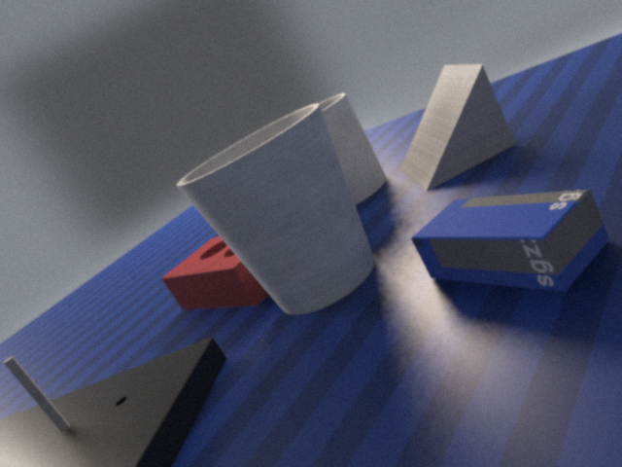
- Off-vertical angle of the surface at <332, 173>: 8°
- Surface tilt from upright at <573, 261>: 0°
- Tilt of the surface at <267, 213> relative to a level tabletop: 82°
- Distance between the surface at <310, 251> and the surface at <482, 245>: 9.3 cm
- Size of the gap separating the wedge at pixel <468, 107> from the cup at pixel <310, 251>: 7.5 cm
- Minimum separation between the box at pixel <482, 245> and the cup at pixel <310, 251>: 4.5 cm
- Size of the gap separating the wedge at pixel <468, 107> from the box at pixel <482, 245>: 10.7 cm
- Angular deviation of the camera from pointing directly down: 74°
